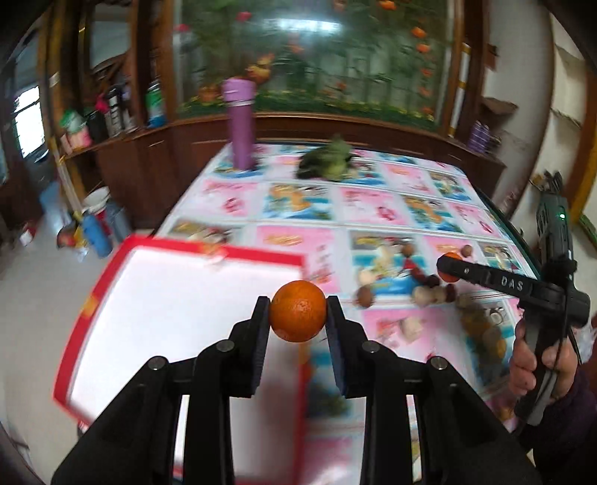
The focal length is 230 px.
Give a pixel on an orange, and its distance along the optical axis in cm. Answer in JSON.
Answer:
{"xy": [297, 316], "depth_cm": 10.9}

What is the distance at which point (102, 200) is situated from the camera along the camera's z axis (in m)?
1.15

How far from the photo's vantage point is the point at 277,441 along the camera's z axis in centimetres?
14.0

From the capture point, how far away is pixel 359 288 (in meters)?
0.27

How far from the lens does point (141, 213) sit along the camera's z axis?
1325 millimetres

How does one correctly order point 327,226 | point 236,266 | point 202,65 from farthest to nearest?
point 202,65 → point 327,226 → point 236,266

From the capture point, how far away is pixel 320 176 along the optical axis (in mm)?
483

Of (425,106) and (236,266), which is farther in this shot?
(425,106)

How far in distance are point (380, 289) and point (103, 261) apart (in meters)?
1.69

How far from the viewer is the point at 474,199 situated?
1.617ft

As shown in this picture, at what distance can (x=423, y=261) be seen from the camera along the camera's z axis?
1.027 feet

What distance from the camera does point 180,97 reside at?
103.6cm

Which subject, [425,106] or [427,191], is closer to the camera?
[427,191]

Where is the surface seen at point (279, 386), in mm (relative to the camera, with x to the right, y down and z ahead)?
(-15, 128, 180)

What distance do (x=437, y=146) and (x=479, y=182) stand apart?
0.43m

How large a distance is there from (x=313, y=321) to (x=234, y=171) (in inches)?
18.43

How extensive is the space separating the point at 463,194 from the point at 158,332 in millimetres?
727

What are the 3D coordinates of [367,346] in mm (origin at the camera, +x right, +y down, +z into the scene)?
(27, 38, 77)
